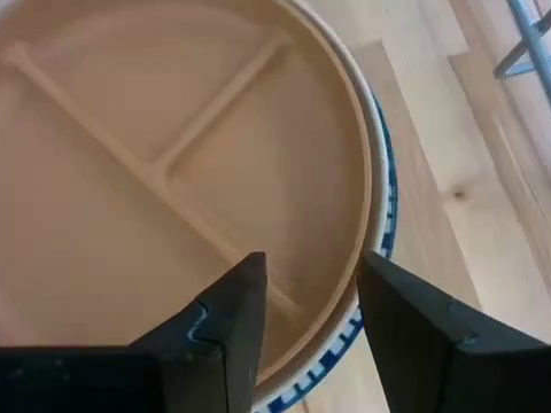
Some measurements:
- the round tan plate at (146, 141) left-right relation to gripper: left
